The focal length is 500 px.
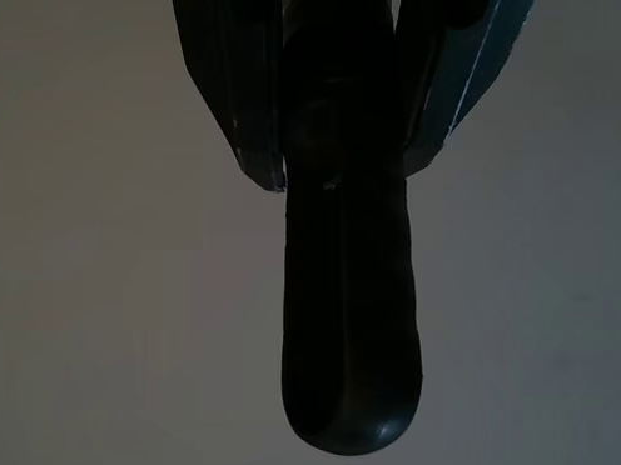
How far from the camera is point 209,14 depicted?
2.41 inches

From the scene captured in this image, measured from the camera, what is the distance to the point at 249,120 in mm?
74

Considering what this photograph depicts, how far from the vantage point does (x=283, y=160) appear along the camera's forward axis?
0.083 m

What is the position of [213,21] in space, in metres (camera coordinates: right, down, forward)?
(-0.012, -0.027, 0.062)

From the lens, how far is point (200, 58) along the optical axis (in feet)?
0.222

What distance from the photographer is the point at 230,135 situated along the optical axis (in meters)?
0.078

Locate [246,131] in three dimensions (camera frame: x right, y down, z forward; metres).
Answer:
(-0.010, -0.015, 0.076)

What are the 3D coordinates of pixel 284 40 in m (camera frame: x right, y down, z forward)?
(-0.004, -0.031, 0.079)

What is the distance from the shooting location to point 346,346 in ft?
0.209

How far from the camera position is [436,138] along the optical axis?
85 millimetres

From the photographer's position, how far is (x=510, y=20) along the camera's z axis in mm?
66

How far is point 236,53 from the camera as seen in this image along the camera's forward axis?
0.065 meters
